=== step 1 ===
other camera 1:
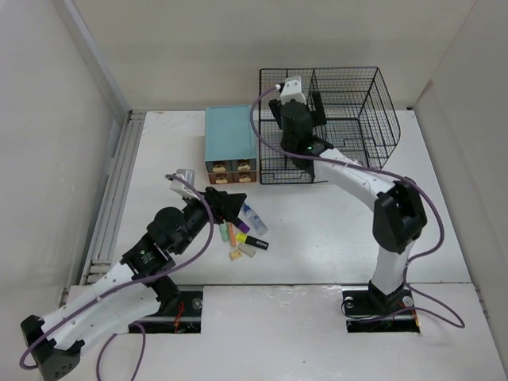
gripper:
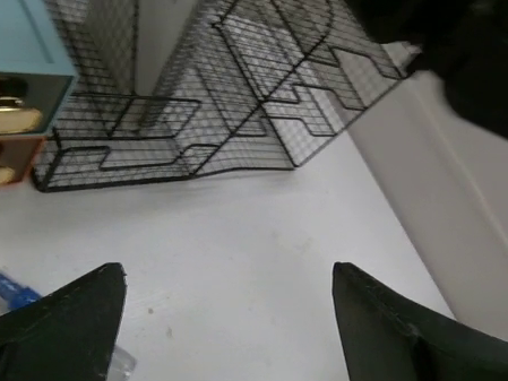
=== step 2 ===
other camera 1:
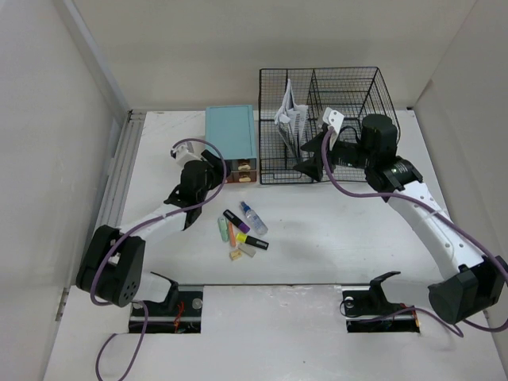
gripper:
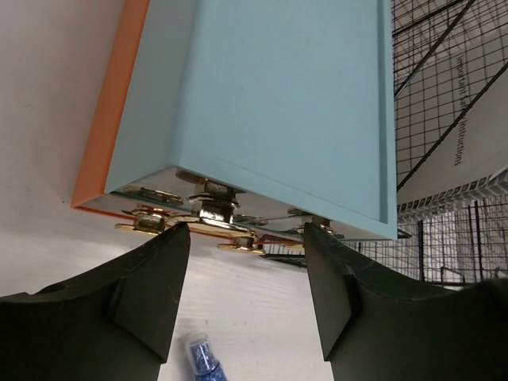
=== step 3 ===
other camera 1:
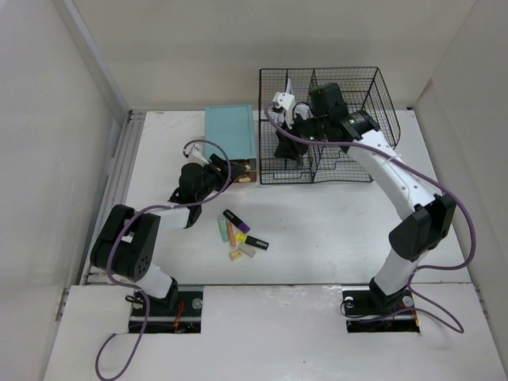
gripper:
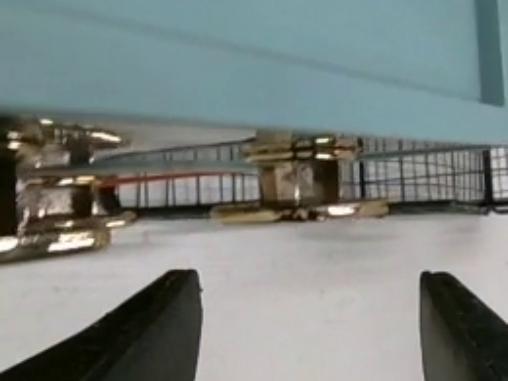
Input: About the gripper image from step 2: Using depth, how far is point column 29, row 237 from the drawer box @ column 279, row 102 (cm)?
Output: 17.2 centimetres
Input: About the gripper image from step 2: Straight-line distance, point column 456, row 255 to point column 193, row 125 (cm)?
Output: 73.4 centimetres
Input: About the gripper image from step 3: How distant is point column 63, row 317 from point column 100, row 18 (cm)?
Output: 19.3 centimetres
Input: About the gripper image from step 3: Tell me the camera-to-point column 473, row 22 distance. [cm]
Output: 15.6 centimetres
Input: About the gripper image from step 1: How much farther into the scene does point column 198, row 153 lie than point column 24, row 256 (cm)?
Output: 20.8 centimetres
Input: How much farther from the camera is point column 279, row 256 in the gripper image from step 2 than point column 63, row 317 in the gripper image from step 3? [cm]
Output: 8.0 centimetres
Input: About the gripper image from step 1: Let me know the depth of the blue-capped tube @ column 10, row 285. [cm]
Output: 32.3 centimetres
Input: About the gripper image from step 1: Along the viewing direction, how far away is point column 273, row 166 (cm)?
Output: 65.9 centimetres
